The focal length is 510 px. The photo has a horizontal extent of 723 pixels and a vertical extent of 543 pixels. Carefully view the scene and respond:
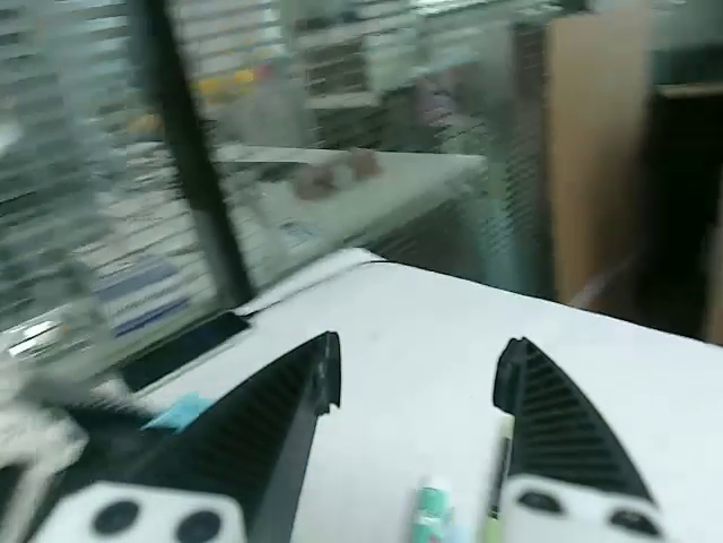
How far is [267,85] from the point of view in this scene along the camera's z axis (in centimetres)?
72.8

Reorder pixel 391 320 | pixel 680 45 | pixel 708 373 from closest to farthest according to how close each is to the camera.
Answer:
pixel 708 373 < pixel 391 320 < pixel 680 45

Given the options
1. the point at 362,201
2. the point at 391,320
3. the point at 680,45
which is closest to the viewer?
the point at 391,320

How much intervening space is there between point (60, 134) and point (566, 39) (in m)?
0.963

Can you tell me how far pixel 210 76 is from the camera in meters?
0.699

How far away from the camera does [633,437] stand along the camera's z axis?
410 mm

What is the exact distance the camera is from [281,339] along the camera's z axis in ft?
2.251

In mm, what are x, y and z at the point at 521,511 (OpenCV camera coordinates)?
(24, 36, 76)

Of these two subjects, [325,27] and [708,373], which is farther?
[325,27]

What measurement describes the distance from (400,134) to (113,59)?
0.481 meters

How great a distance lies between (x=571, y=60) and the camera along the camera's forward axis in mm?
1089

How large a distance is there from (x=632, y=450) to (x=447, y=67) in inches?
28.72

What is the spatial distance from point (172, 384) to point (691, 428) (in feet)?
1.828

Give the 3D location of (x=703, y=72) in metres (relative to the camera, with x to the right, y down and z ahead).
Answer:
(0.930, -0.516, 1.367)

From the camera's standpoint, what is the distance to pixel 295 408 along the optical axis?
0.105 meters

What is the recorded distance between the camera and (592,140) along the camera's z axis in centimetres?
121.7

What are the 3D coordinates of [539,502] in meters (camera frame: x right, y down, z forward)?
(0.028, 0.036, 0.077)

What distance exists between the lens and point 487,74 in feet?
3.207

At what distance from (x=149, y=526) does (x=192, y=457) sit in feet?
0.054

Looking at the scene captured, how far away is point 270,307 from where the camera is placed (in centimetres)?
77.3

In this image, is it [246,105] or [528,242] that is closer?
[246,105]

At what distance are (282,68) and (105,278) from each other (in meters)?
0.383

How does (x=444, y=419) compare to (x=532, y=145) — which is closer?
(x=444, y=419)
